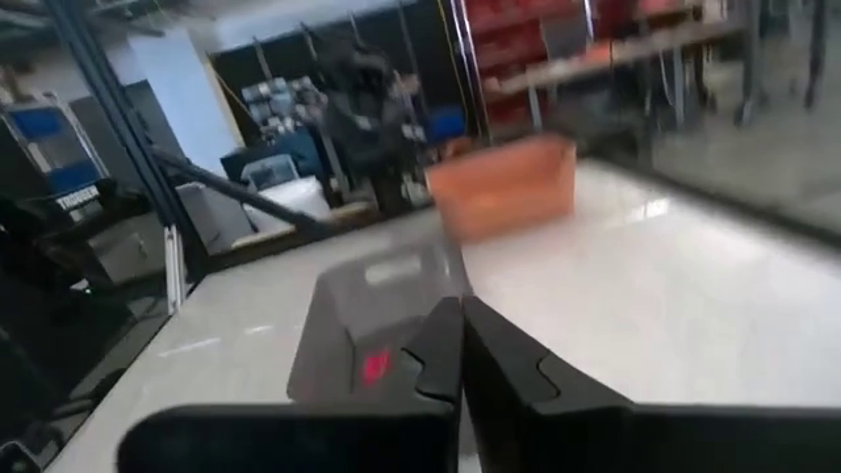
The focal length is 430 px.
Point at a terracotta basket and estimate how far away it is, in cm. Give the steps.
Position in the image: (503, 204)
Edge pixels: (438, 207), (573, 169)
Apparent span = sqrt((573 - 438)**2 + (207 - 169)**2) = 140 px
Actual span ~ 18.3 cm
Distance = focal length * actual span / apparent span = 430 * 18.3 / 140 = 56.2 cm
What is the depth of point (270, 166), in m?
2.67
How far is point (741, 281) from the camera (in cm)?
37.5
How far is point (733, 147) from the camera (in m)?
2.81
